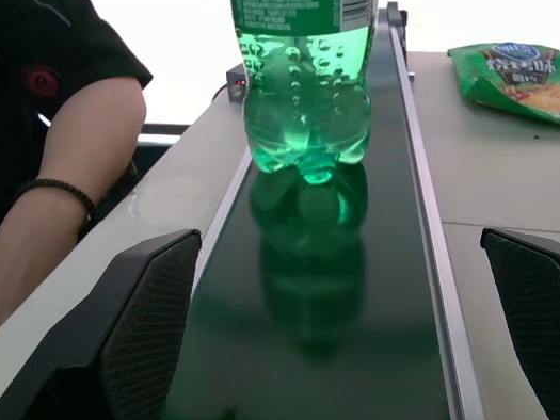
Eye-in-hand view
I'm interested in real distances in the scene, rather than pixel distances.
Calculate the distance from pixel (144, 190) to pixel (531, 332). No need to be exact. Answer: The distance is about 30cm.
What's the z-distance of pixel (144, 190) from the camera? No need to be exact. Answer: Pixel (144, 190) sits about 34cm away.
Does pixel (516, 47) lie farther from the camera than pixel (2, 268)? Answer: yep
